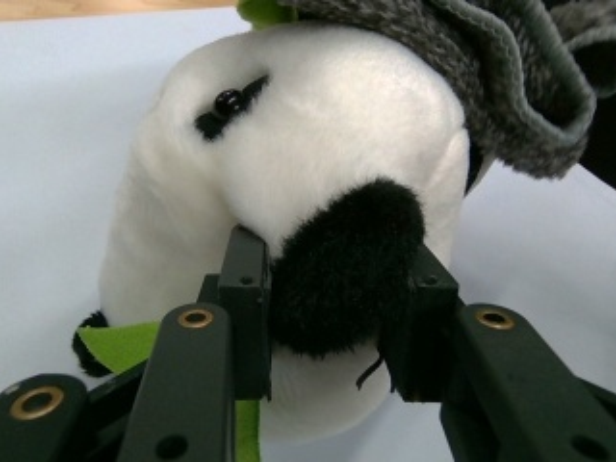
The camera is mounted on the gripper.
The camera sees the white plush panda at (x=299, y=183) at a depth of 0.09 metres.
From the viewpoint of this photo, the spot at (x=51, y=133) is 0.23 metres away.
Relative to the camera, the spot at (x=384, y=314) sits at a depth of 0.09 metres.
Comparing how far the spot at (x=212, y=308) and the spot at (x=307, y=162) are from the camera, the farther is the spot at (x=307, y=162).
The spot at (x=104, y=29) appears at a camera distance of 0.31 metres.
